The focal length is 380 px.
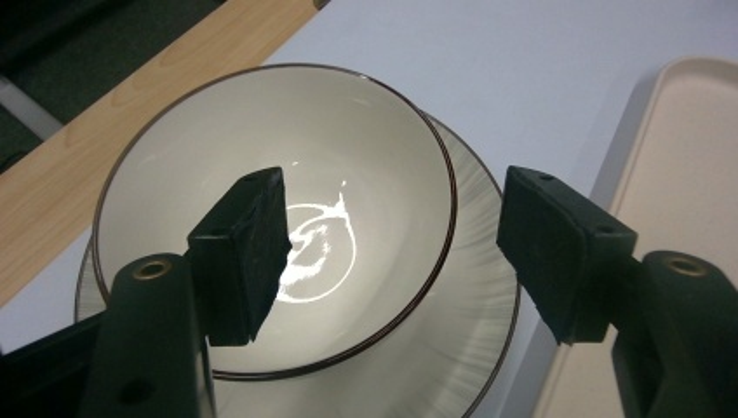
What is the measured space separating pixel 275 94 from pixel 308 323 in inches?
3.88

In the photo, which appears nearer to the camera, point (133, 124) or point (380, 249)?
point (380, 249)

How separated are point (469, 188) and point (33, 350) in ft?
0.51

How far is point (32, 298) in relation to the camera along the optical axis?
0.594 ft

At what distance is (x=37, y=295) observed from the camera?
18.2 cm

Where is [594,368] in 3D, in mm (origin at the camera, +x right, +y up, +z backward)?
(95, -67, -157)

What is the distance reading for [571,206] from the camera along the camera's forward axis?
80 mm

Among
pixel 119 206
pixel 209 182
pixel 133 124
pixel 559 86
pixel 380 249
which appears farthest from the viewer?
pixel 133 124

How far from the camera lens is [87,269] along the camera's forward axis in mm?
156

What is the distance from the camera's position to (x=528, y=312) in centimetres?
17.2

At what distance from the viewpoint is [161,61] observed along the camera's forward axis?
0.958 ft

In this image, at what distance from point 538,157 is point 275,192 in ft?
0.56

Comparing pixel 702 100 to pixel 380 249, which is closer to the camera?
pixel 380 249

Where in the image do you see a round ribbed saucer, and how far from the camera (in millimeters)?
(474,305), 154 millimeters

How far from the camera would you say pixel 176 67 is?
0.946 feet

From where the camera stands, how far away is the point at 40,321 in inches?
6.90

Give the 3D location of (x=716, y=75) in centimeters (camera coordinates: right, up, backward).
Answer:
(21.5, 8.2, -23.1)

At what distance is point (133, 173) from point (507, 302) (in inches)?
5.69

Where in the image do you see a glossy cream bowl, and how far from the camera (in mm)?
[230, 150], 156 mm
